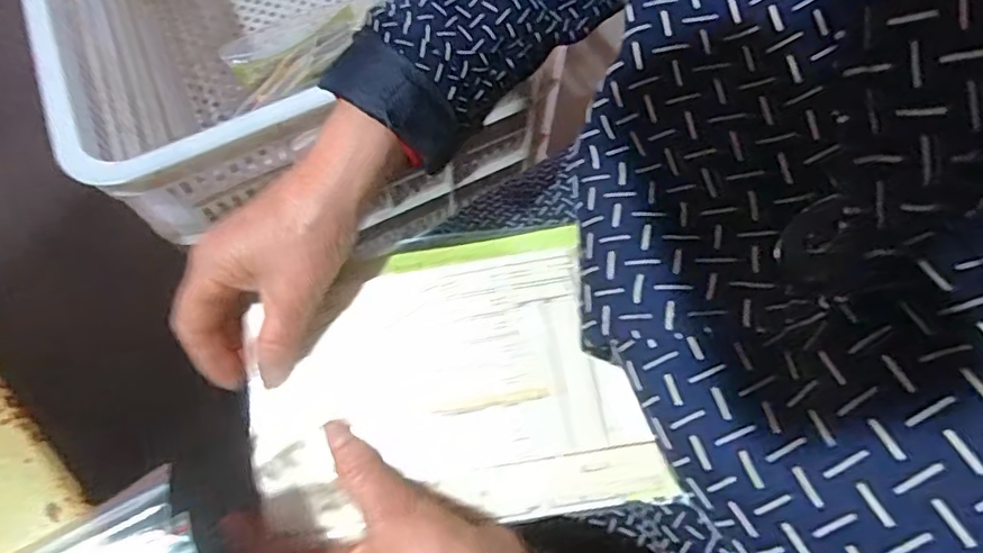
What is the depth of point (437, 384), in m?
0.31
